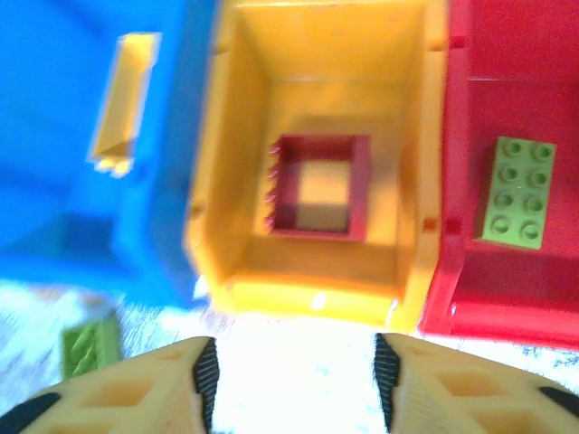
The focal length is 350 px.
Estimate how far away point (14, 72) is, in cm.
22.8
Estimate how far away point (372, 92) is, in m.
0.249
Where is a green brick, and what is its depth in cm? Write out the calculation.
Position in the image: (518, 191)
Edges: (508, 244), (528, 140)
Apparent size = √((528 - 508)² + (244 - 140)²) = 106 px
Physical size ≈ 6.4 cm
Distance = focal length × physical size / apparent size = 350 × 6.4 / 106 = 21.1 cm
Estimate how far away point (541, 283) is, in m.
0.214
